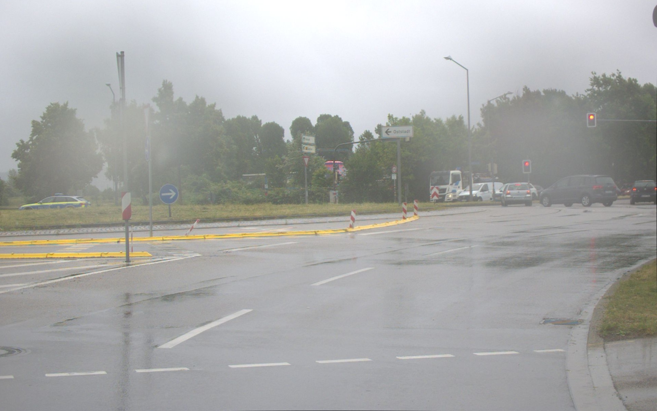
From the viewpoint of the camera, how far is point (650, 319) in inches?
455

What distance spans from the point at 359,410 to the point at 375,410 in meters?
0.12

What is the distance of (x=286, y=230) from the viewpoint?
31.2m

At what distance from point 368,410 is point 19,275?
11.6m

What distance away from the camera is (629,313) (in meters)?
12.1

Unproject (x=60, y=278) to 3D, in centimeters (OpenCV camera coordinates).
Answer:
(-399, 115, 1757)

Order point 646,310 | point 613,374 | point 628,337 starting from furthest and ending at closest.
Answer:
point 646,310 > point 628,337 > point 613,374

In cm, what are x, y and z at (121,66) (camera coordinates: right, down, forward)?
(-362, -236, 2073)

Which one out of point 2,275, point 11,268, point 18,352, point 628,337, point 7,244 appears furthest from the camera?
point 7,244

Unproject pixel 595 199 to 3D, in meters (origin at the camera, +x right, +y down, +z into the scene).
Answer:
(13.75, -0.09, 59.89)

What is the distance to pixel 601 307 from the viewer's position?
13871 millimetres

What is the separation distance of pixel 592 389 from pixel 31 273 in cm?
1194

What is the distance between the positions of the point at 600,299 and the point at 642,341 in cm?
371

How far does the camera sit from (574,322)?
41.0 feet

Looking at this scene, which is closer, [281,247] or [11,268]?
[11,268]

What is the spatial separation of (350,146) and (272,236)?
17.9m

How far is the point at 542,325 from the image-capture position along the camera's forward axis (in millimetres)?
12373

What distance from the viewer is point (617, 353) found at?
10363 mm

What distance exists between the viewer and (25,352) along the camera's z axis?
10279 mm

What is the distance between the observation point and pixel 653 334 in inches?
431

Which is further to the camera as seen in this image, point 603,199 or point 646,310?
point 603,199

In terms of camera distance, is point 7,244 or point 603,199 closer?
point 7,244

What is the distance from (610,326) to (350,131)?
3466 centimetres
